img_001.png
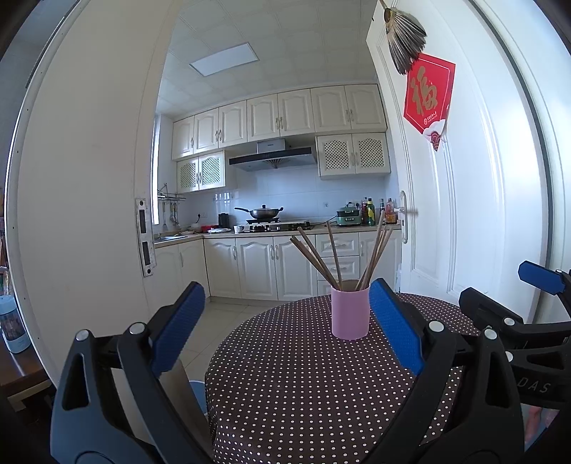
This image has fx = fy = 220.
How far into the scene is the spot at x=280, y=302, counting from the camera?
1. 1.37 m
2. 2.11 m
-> 2.
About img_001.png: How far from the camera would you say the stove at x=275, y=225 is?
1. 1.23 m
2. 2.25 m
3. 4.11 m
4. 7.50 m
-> 2.
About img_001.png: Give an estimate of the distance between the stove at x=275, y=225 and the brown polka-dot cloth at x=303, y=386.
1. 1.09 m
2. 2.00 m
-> 2.
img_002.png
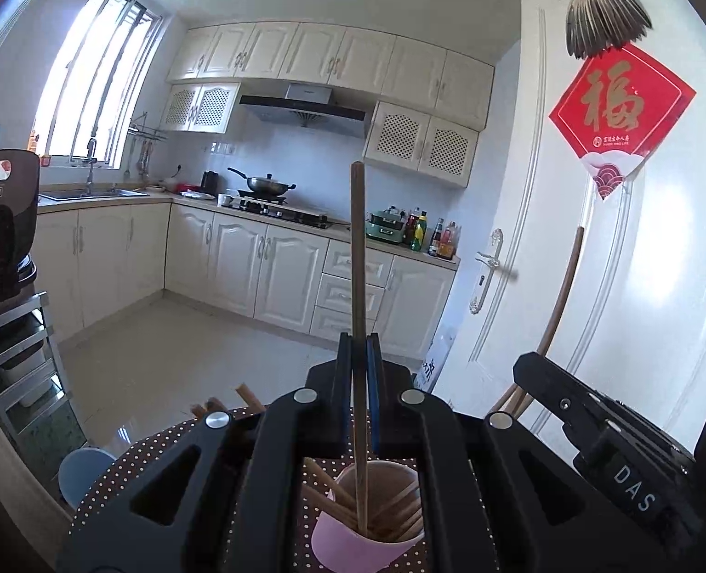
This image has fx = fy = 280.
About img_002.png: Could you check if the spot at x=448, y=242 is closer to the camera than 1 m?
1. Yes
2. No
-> 2.
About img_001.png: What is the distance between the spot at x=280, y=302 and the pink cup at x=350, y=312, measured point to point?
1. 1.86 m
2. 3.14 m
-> 1.
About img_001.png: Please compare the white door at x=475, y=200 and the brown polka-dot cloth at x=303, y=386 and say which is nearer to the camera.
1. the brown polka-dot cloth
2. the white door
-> 1.
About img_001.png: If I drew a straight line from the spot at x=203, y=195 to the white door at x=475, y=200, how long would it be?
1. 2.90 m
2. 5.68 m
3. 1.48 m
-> 1.
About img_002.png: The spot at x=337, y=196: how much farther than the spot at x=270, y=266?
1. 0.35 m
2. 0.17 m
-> 1.
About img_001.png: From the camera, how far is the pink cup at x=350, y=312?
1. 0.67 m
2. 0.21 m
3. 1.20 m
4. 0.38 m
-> 4.
